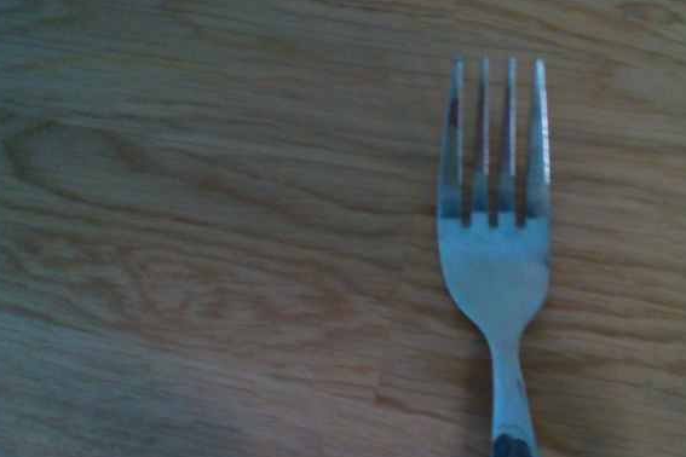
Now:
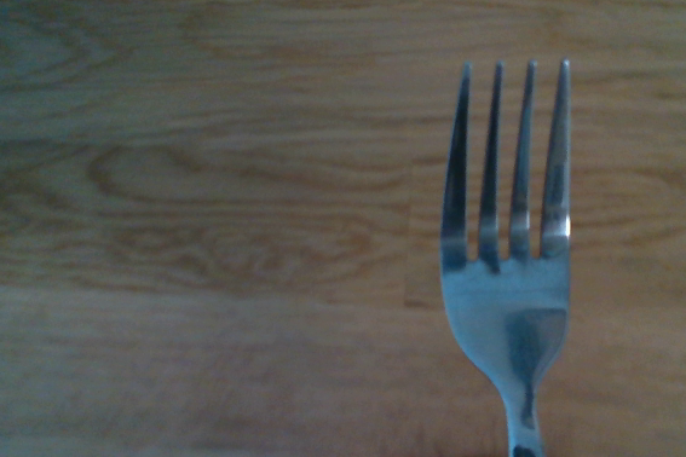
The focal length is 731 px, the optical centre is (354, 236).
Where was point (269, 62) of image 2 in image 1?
[258, 60]
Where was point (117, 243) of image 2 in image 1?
[16, 246]
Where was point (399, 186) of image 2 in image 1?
[390, 242]
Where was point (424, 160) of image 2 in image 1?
[426, 215]
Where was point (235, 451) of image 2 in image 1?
out of view
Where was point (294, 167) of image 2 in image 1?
[263, 193]
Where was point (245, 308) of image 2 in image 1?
[162, 361]
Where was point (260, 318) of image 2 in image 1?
[180, 377]
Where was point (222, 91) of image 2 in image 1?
[192, 83]
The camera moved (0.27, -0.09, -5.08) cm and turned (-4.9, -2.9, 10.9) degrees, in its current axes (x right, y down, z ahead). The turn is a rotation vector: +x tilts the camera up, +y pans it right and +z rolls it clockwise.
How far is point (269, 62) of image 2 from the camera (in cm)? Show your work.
In image 1: (258, 60)
Lens distortion: small
With the camera's turn undone = (258, 60) rotated by (4.9, 2.9, -10.9) degrees = (255, 12)
Disparity in y = 12 - 62 = -50 px
Pixels from centre = 12 - 236 = -224 px
Depth = (focal length * move down - pixels from centre * move ahead) / disparity = (731 * (-0.09) - (-224) * (-5.08)) / (-50) = (-65.79 - 1137.92) / (-50) = -1203.71 / (-50) = 24.1 cm
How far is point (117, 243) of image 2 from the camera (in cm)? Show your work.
In image 1: (16, 246)
Lens distortion: small
With the camera's turn undone = (16, 246) rotated by (4.9, 2.9, -10.9) degrees = (62, 243)
Disparity in x = 62 - 117 = -55 px
Pixels from centre = 62 - 354 = -292 px
Depth = (focal length * move right - pixels from centre * move ahead) / disparity = (731 * 0.27 - (-292) * (-5.08)) / (-55) = (197.37 - 1483.36) / (-55) = -1285.99 / (-55) = 23.4 cm
